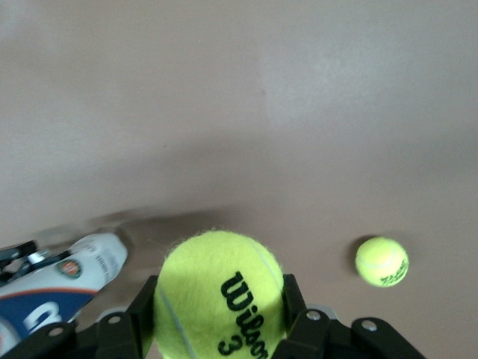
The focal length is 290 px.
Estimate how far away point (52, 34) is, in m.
0.403
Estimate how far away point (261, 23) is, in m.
0.386
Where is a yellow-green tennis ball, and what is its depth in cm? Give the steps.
Location: (219, 304)
Edges: (154, 295), (281, 295)
Span in pixels = 281 - 154 = 127 px
Physical span ≈ 5.8 cm
Distance = focal length × physical span / span in pixels = 290 × 5.8 / 127 = 13.2 cm
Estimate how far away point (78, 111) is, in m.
0.425
